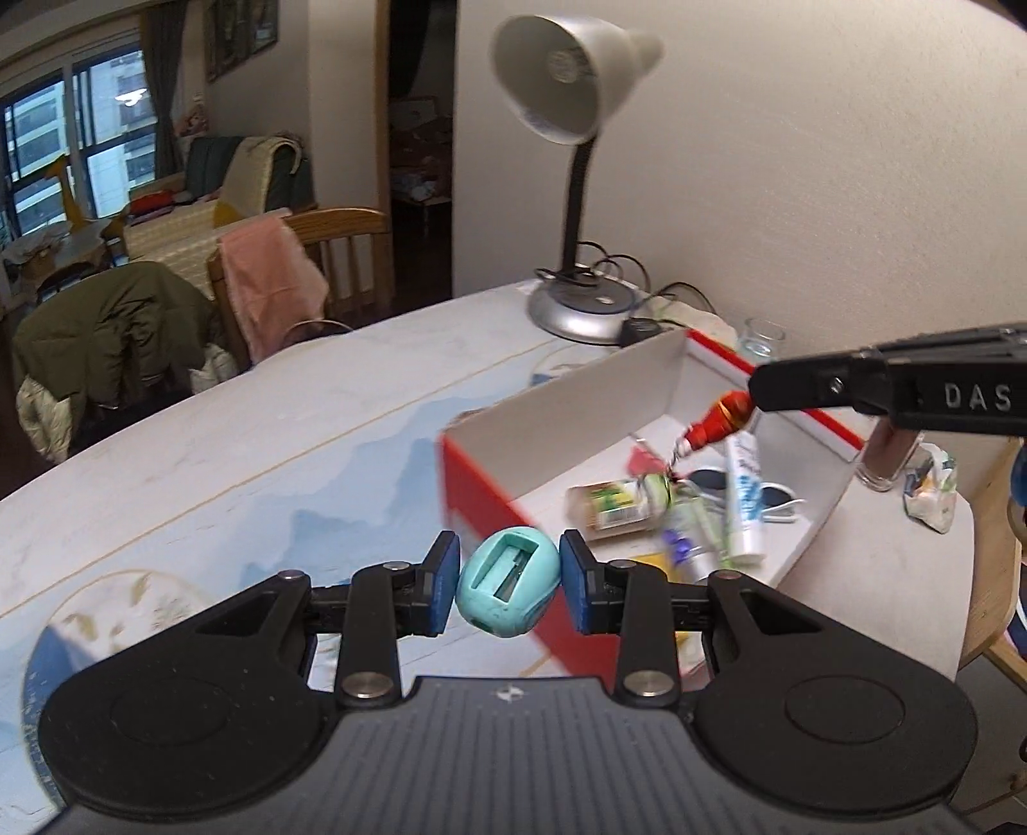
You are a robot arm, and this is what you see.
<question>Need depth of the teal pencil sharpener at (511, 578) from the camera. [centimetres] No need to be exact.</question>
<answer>14 cm</answer>
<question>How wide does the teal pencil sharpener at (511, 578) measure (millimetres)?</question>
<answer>26 mm</answer>
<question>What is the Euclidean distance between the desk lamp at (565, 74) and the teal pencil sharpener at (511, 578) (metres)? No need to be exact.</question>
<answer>0.45 m</answer>
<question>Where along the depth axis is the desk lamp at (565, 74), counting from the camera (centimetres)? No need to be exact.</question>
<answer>37 cm</answer>
